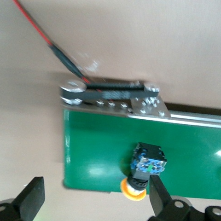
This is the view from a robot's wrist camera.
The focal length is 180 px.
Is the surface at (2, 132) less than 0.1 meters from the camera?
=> Nope.
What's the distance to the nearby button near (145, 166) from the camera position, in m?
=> 0.234 meters.
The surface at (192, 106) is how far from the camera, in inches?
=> 11.4 inches.
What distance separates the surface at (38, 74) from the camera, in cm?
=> 25.8 centimeters.
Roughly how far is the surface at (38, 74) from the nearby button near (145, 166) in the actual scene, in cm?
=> 19.8 centimeters.
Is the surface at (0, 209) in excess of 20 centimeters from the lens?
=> Nope.
